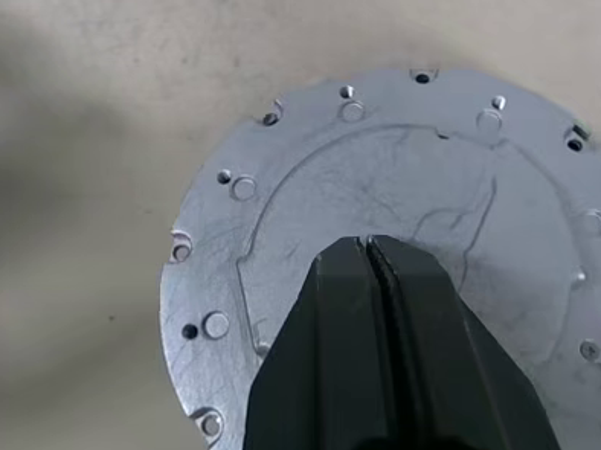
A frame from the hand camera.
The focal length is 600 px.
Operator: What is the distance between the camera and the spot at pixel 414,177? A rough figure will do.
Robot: 11 centimetres
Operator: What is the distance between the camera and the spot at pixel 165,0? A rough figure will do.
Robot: 18 centimetres
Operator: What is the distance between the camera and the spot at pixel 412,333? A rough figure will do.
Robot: 7 centimetres
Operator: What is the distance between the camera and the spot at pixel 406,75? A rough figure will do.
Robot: 12 centimetres
